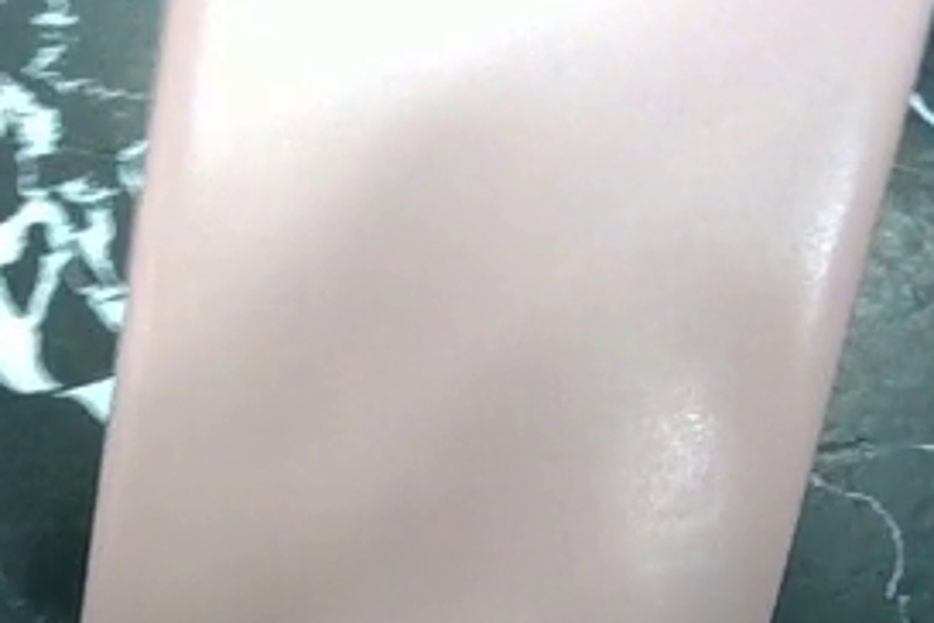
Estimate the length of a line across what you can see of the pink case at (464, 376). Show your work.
Actual size ≈ 6.6 cm
Opposite edges: (129, 329), (820, 427)
Apparent size = √((820 − 129)² + (427 − 329)²) = 698 px
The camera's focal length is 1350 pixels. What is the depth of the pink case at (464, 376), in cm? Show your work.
Depth = focal length × actual size / apparent size = 1350 × 6.6 / 698 = 12.8 cm
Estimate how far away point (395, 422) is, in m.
0.128
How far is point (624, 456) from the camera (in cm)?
12.7
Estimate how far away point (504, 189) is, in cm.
12.2
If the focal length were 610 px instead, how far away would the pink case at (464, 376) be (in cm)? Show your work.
Depth = focal length × actual size / apparent size = 610 × 6.6 / 698 = 5.8 cm
